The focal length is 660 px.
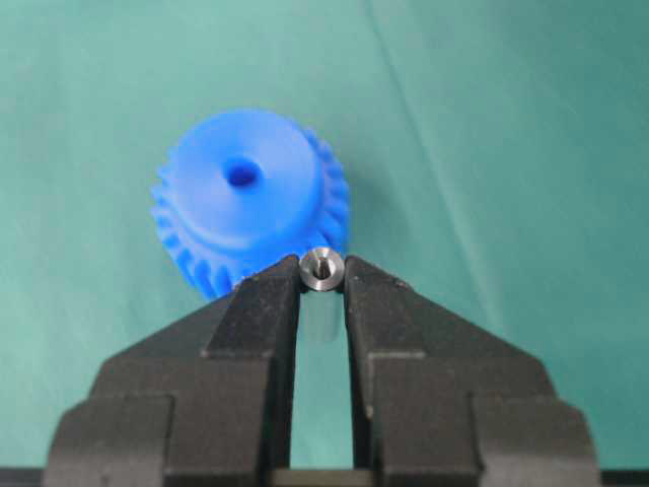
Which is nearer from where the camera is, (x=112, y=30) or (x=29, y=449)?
(x=29, y=449)

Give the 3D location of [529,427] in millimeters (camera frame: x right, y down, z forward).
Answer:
(25, 21, 79)

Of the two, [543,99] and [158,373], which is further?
[543,99]

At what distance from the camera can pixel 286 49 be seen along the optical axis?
337mm

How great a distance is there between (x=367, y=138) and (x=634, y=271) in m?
0.131

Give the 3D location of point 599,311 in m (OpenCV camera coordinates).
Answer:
(0.115, 0.024, 0.272)

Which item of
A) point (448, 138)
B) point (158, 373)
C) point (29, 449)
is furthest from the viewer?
point (448, 138)

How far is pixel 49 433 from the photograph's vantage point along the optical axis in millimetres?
259

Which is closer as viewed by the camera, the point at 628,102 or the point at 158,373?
the point at 158,373

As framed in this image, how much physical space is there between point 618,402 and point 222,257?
0.164 m

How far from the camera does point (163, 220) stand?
0.878ft

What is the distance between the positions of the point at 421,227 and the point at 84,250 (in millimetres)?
150

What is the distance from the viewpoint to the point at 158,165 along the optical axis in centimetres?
31.0

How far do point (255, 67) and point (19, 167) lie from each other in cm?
12.4

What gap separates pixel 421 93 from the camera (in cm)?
32.2

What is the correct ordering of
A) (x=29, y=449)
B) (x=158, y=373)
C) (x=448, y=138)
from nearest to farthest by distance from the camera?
(x=158, y=373)
(x=29, y=449)
(x=448, y=138)

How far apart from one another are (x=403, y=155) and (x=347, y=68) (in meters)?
0.058

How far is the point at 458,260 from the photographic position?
0.933ft

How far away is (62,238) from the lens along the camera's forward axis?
296 mm

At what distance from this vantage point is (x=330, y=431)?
256mm

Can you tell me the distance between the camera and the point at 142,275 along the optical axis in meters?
0.287

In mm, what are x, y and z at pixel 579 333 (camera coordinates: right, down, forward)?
(106, 33, 268)
